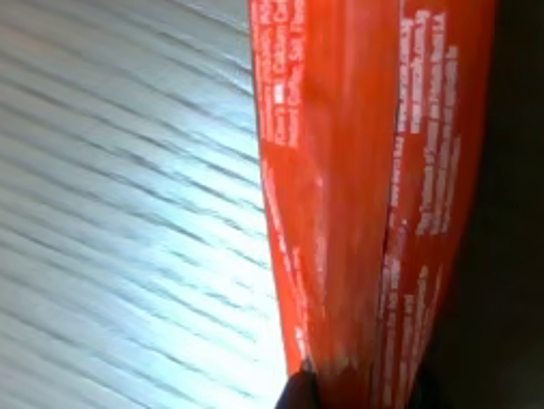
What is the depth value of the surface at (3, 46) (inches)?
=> Around 3.9 in.
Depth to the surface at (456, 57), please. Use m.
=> Approximately 0.071 m.
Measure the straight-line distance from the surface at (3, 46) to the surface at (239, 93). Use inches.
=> That's roughly 1.4 in.
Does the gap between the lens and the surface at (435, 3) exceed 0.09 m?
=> No
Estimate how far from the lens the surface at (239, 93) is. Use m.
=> The depth is 0.091 m.
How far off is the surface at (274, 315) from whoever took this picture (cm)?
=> Approximately 10.0 cm.
